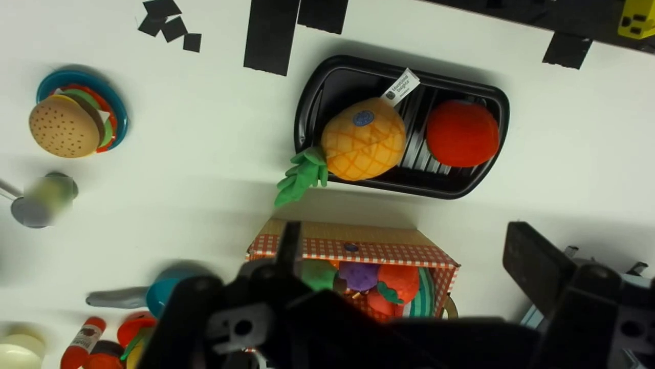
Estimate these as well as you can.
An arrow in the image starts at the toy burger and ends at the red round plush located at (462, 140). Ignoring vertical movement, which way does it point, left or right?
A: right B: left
A: right
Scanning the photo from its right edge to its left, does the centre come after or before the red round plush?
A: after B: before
A: after
